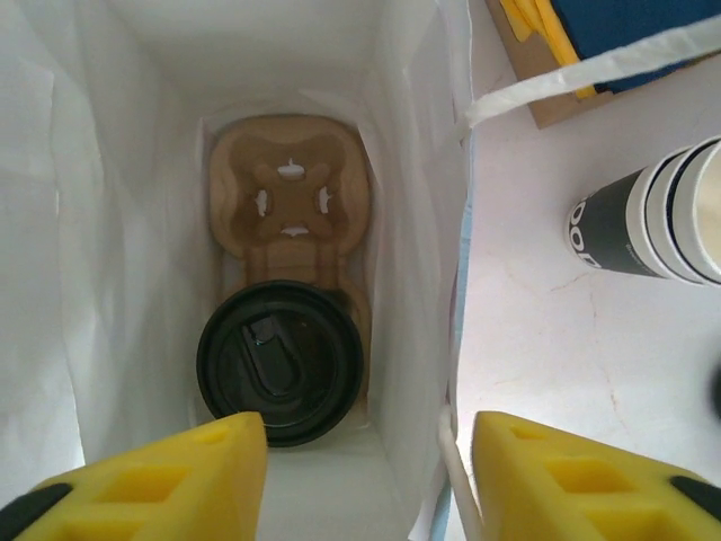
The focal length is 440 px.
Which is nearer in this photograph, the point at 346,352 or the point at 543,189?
the point at 346,352

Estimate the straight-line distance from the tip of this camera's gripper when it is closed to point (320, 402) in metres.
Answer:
0.146

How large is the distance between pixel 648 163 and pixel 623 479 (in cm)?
39.7

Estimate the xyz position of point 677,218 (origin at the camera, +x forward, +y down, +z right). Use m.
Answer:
(0.236, -0.028, 0.170)

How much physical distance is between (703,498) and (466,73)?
0.285 ft

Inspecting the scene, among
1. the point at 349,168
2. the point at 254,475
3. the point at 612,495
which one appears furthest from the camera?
the point at 349,168

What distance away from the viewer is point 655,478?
64 mm

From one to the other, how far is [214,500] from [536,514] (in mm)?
46

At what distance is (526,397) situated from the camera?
0.368 m

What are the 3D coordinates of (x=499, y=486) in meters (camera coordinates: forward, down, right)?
(0.076, 0.038, 0.024)

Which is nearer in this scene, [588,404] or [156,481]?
[156,481]

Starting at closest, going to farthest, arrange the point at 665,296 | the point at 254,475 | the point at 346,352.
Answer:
the point at 254,475 → the point at 346,352 → the point at 665,296

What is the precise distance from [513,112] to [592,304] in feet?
0.576

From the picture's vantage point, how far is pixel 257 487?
8.8cm

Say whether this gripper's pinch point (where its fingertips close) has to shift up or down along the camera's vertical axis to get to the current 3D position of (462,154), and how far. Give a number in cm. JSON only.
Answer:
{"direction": "up", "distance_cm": 6.1}

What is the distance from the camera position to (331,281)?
31.1cm

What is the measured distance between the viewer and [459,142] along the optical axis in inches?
4.01

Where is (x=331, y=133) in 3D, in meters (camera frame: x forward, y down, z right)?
(0.310, -0.095, -0.021)

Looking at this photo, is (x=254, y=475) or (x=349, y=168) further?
(x=349, y=168)

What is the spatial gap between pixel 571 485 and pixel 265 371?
179mm

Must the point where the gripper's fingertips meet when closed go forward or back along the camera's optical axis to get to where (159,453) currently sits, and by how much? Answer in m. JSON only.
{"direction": "back", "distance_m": 0.020}

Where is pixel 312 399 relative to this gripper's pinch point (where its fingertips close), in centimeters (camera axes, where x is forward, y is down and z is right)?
(14.0, 3.3, -2.7)

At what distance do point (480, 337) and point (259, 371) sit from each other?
0.668 feet

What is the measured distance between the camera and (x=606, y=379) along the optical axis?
1.228 feet

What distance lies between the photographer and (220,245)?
12.74 inches

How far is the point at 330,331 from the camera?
229 mm

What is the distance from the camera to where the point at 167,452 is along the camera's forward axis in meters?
0.073
